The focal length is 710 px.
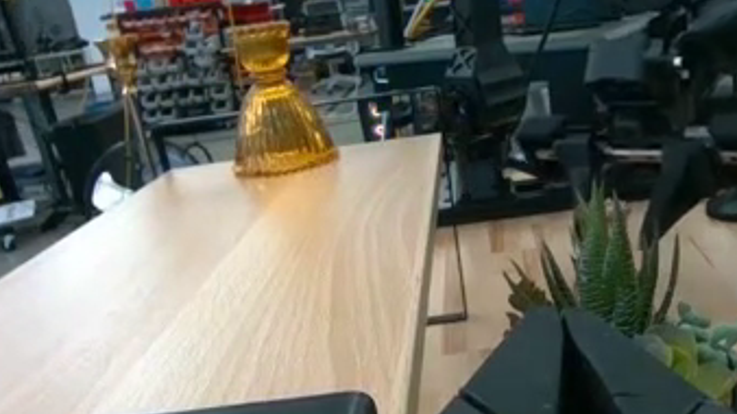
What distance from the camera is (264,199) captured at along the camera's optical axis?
0.387m

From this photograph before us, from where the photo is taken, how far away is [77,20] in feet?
13.334

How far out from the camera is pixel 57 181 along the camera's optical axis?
139.46 inches

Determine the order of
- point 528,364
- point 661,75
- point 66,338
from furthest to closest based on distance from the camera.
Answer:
point 661,75 > point 66,338 > point 528,364

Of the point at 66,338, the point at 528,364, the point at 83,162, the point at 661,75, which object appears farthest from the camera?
the point at 83,162

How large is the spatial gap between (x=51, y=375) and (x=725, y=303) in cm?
41.1

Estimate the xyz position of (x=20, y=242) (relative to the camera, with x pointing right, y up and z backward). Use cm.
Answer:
(-148.7, -15.9, -339.0)

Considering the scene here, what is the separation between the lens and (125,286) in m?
0.295

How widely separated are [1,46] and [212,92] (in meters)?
0.961

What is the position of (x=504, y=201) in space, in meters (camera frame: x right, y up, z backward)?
(0.137, 0.005, -0.692)

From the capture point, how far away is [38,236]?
11.205 ft

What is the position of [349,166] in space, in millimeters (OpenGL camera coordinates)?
(-9, 24, -425)

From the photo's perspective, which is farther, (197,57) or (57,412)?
(197,57)

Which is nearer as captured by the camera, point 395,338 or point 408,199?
point 395,338

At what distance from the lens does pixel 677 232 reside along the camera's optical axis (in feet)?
1.879

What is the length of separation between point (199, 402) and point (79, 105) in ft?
13.201

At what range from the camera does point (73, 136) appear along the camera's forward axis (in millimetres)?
3451

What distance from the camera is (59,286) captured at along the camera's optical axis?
1.020 ft

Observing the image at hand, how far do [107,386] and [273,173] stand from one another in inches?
9.38

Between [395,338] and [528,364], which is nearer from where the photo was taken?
[528,364]

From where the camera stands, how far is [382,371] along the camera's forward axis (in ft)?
0.607

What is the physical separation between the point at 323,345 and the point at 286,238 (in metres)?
0.109

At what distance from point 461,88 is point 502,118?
5.2 centimetres
